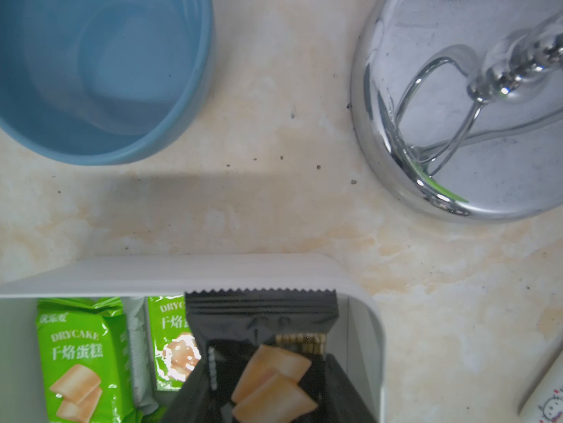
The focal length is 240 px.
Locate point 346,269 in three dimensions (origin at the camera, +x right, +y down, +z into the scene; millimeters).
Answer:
(41, 35, 152)

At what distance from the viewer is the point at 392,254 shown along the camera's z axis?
15.2 centimetres

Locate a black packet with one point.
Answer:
(264, 330)

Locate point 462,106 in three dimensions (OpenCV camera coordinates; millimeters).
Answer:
(92, -49, 128)

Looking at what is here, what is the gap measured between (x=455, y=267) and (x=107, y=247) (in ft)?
0.74

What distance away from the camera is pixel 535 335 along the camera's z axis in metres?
0.16

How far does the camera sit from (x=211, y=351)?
7.1 cm

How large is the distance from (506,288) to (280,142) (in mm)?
164

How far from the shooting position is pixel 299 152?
14.6 centimetres

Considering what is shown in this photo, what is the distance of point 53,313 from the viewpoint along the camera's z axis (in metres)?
0.12

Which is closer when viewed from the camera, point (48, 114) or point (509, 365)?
point (48, 114)

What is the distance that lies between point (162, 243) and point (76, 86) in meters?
0.10

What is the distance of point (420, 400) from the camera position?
0.16 metres

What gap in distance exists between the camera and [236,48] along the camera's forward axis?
0.464 feet

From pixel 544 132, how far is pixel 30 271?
0.31m

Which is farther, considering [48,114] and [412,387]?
[412,387]

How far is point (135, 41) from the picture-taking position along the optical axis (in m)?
0.14

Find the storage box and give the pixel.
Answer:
[191,271]
